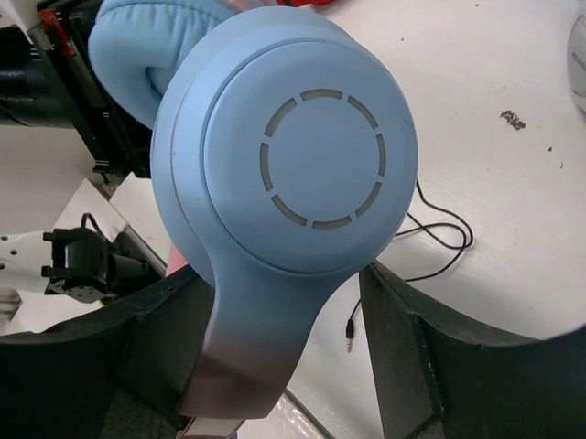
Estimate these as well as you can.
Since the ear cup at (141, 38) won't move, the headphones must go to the left in the image to meet it.
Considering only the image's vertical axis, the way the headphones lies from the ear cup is down.
